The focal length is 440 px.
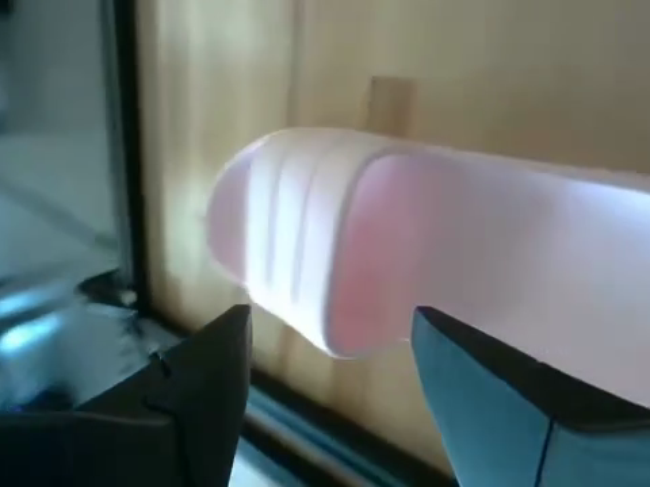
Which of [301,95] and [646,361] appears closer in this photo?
[646,361]

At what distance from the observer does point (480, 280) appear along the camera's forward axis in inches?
7.71

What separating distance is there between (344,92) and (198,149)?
0.116 meters

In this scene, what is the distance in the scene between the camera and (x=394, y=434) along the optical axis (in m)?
0.258

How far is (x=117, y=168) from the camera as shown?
0.329 metres

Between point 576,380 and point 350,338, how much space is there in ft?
0.409

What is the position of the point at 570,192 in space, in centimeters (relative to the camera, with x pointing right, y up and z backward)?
(8.9, 1.8, -16.5)

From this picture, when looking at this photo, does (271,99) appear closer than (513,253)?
No

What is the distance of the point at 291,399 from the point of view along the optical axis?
29.0cm

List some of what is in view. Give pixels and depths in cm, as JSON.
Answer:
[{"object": "pink slide", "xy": [493, 257], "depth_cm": 18.9}]

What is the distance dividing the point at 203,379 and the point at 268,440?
26.5 cm

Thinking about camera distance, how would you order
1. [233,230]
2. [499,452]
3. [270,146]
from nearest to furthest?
[499,452]
[270,146]
[233,230]

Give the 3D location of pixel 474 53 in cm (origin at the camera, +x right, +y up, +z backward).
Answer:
(6.0, 7.7, -18.2)

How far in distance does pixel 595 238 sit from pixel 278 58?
17.0 cm

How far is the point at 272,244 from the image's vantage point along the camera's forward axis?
7.99 inches

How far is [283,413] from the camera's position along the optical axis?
287 millimetres

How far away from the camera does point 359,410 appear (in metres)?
0.269

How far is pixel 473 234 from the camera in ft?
0.626
